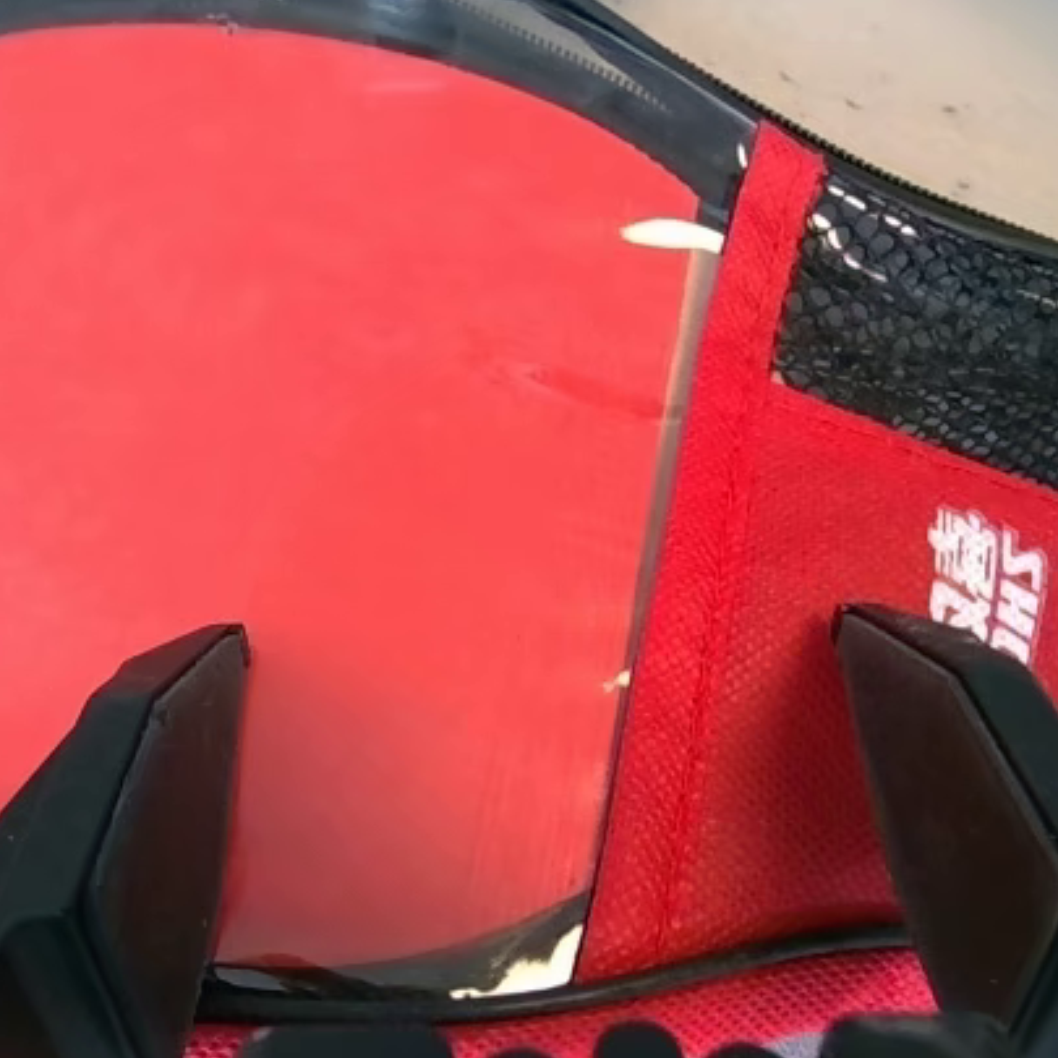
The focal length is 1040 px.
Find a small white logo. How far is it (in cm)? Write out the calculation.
Location: (993, 581)
Endpoints: (934, 555), (1040, 606)
Size in the image = √((1040 - 934)² + (606 - 555)²) = 118 px
True size ≈ 1.4 cm
Depth = focal length · true size / size in the image = 1040 · 1.4 / 118 = 12.3 cm
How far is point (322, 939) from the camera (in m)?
0.111
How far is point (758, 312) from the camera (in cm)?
15.2
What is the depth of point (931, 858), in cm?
9.5
